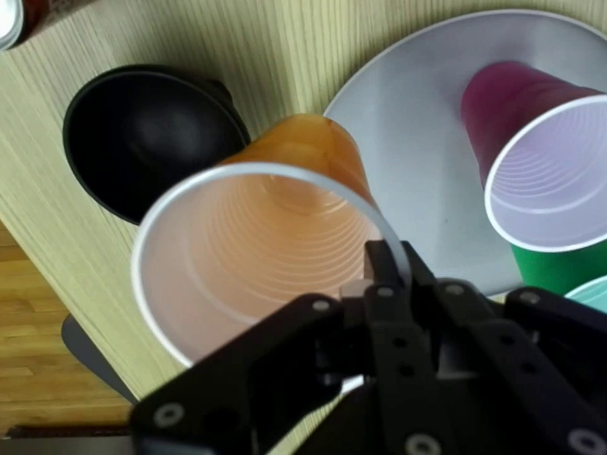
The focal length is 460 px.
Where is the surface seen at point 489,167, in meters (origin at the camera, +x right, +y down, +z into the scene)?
(0.096, -0.031, 0.238)

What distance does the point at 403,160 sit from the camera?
0.365 m

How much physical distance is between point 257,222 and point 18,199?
0.921 ft

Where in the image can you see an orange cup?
(313, 143)

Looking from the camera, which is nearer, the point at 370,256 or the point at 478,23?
the point at 370,256

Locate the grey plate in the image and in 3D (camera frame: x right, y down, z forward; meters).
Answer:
[424, 202], at (0.103, -0.021, 0.390)

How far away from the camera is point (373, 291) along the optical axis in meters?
0.124

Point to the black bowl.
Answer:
(145, 143)

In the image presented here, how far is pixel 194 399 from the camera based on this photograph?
0.087 meters

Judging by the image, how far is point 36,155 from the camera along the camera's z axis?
374 millimetres

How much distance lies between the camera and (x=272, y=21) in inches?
12.07

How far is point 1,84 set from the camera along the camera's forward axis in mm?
338

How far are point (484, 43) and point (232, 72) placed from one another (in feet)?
0.570

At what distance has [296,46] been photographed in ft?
1.038

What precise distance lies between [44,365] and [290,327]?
2005 mm

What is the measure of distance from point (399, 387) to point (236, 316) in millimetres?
122

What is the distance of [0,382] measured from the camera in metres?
1.856

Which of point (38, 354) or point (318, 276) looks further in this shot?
point (38, 354)

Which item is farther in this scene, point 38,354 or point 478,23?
point 38,354

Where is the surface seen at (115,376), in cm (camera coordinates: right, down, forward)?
(-41.0, 32.6, 101.5)
